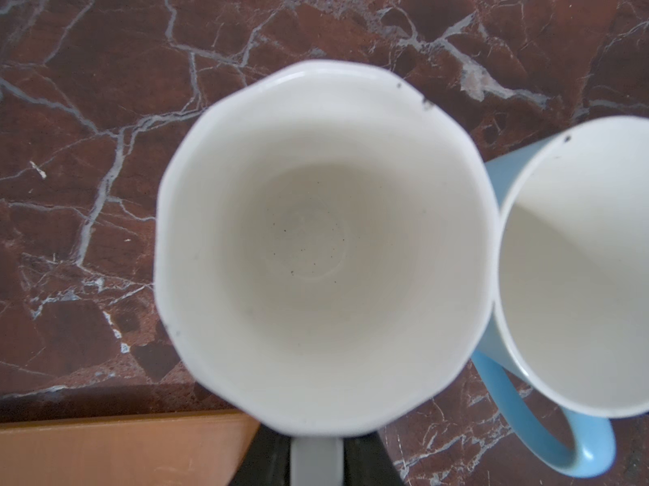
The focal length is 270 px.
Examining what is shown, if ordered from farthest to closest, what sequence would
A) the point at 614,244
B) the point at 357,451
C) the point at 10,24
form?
the point at 10,24, the point at 614,244, the point at 357,451

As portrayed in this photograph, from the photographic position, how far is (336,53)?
0.17 meters

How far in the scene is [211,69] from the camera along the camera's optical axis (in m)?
0.17

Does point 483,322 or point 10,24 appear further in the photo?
point 10,24

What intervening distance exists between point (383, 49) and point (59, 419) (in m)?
0.30

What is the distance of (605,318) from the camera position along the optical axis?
0.11 meters

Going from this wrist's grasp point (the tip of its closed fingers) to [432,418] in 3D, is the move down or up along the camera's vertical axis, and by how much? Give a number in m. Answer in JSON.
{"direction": "down", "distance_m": 0.062}

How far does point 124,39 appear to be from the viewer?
0.16 m

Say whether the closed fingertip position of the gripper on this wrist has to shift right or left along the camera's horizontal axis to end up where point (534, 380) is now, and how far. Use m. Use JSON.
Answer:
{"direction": "right", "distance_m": 0.064}

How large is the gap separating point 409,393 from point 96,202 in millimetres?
194

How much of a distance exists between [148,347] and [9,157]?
0.13 meters

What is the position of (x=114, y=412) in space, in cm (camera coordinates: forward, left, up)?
(16.6, 13.1, -9.9)

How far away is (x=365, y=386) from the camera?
0.245ft

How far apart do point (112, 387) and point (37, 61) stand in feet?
0.62

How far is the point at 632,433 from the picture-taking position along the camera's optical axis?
208 millimetres

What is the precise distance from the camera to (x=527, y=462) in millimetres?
199

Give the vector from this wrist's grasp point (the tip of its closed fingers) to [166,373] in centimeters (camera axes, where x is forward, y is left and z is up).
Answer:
(7.5, 9.6, -2.6)

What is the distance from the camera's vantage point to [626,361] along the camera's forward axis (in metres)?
0.10

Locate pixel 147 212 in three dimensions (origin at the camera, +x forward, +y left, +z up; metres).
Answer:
(0.165, 0.110, 0.018)

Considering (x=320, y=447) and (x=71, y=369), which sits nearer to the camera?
(x=320, y=447)

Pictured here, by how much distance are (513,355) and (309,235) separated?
106 millimetres

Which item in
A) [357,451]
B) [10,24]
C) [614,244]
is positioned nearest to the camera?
[357,451]

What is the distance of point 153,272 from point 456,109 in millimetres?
219

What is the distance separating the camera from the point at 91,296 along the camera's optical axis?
6.42 inches

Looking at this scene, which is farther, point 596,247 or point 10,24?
point 10,24

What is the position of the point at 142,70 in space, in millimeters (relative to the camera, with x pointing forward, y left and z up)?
(163, 111, 99)

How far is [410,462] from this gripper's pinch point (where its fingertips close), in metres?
0.14
